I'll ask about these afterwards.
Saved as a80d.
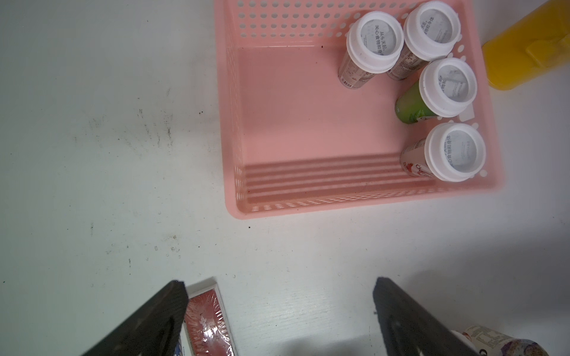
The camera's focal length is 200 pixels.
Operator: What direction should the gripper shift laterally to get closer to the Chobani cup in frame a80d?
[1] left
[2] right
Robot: 2
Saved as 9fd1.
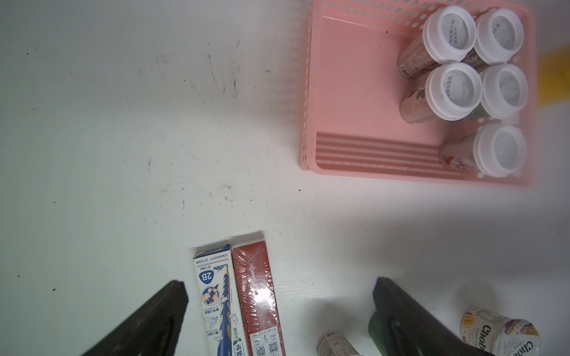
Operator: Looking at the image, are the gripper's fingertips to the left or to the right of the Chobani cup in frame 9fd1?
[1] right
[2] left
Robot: 2
